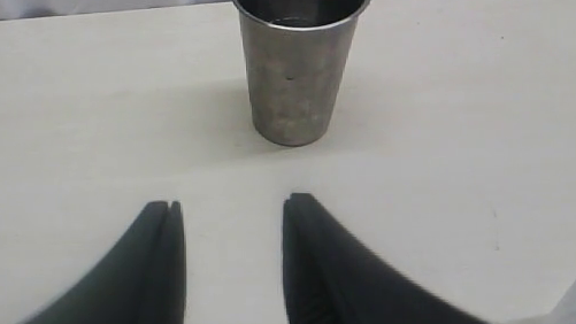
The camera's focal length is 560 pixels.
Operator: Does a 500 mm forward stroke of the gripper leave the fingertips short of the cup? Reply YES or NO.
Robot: NO
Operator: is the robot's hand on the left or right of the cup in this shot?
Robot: left
